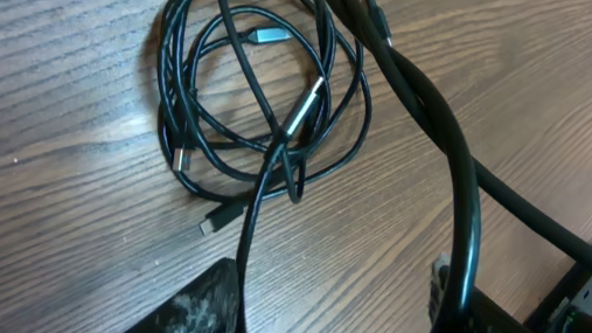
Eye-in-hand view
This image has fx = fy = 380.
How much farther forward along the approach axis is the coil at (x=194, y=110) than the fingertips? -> 13.6cm from the fingertips.
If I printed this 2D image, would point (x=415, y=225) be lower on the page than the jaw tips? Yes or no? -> No.
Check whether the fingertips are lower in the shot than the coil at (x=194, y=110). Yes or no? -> Yes.
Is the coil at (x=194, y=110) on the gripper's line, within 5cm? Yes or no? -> No
